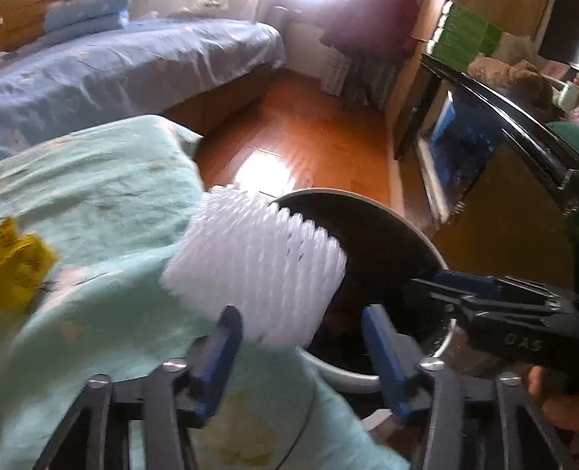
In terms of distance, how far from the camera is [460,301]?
0.145 meters

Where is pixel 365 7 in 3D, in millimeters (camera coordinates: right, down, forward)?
(492, -1565, 1374)

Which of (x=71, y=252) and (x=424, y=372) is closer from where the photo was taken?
(x=424, y=372)

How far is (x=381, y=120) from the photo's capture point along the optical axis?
1.893 meters

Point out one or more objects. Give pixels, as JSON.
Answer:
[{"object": "yellow wrapper", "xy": [10, 266]}, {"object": "white foam net sleeve", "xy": [253, 266]}]

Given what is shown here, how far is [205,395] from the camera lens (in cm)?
6.7

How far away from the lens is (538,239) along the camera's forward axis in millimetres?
266

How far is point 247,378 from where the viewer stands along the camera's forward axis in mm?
123

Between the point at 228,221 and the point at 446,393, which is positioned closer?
the point at 446,393

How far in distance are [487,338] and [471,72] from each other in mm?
1061

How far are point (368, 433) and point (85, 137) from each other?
0.369 m

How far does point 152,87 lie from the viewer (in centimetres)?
59.1

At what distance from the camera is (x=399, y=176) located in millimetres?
1061

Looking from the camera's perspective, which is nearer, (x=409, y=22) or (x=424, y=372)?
(x=424, y=372)

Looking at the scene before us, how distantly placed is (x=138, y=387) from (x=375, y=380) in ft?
0.442

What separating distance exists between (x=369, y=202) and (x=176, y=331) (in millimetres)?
231

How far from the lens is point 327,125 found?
5.154ft

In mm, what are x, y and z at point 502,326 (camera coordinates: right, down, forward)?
(109, 47, 106)
